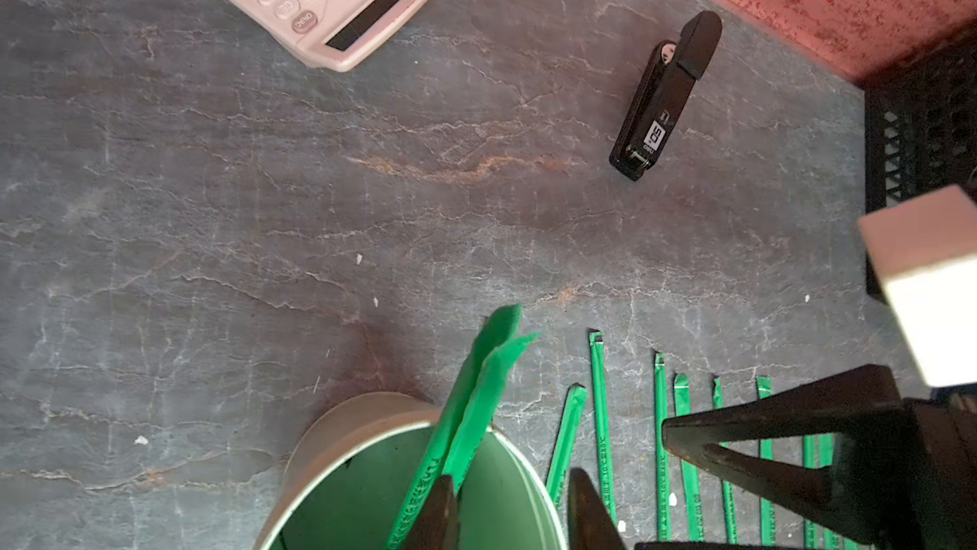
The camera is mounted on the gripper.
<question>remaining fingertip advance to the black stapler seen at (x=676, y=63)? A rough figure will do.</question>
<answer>34 centimetres</answer>
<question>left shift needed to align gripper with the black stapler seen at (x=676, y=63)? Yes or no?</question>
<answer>no</answer>
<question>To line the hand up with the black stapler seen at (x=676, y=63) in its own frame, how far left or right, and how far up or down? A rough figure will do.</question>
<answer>right: 14 centimetres; up: 4 centimetres</answer>
